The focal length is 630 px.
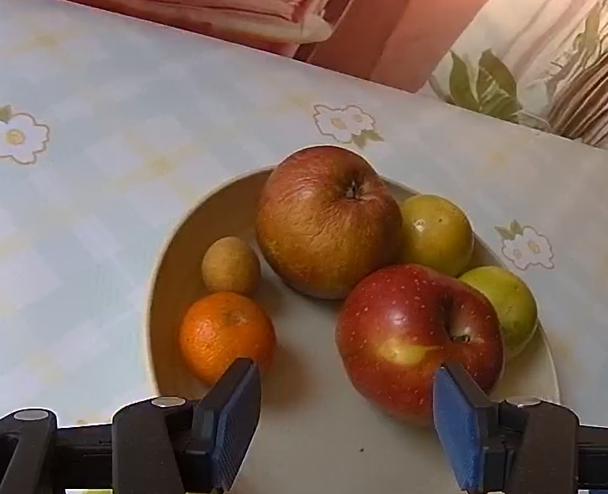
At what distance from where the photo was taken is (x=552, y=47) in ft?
1.737

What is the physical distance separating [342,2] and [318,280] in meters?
0.303

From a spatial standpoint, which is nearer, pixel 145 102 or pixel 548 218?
pixel 145 102

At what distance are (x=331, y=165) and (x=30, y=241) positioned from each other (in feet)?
0.434

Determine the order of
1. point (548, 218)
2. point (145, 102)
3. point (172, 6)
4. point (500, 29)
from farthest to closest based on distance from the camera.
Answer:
point (500, 29) > point (172, 6) > point (548, 218) > point (145, 102)

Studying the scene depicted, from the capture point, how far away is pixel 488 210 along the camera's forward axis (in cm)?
38.4

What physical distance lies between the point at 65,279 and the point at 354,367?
0.123 m

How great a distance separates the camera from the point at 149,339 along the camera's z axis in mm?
219

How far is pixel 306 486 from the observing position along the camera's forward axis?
0.235 meters

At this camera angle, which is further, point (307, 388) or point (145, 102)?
point (145, 102)

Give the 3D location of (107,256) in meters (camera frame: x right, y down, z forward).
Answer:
(-0.085, 0.004, 0.262)

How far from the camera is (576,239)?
1.330ft

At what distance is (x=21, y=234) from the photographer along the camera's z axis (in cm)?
25.0

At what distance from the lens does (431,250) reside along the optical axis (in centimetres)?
28.5

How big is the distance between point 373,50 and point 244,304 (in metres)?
0.362

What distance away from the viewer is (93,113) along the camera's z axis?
30.4 cm

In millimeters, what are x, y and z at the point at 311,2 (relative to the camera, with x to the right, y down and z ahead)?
(4, -194, 473)

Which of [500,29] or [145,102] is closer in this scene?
[145,102]

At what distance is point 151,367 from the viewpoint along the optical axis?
214mm

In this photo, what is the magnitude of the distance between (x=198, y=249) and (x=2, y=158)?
106 millimetres

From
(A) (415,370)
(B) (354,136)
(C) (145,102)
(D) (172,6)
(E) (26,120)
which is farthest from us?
(D) (172,6)

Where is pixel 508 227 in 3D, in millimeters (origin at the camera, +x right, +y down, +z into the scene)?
(129, -12, 383)

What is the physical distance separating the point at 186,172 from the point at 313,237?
8.9 centimetres
